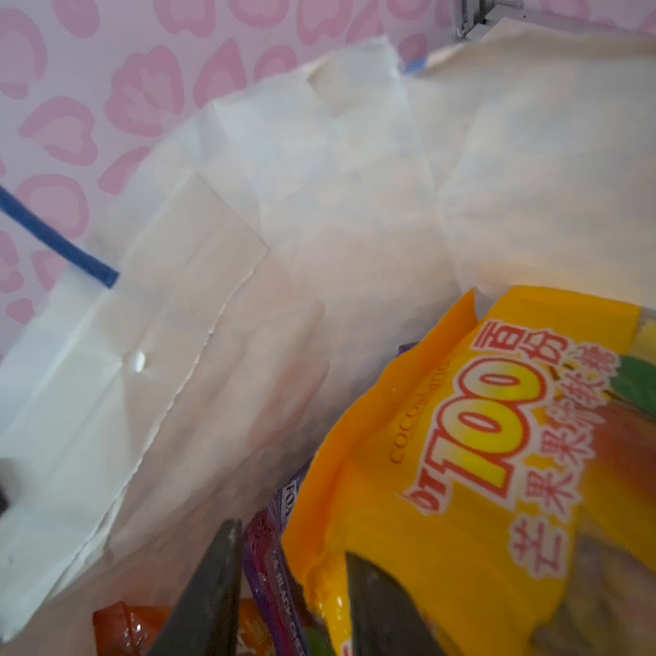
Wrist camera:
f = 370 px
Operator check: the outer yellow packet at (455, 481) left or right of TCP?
right
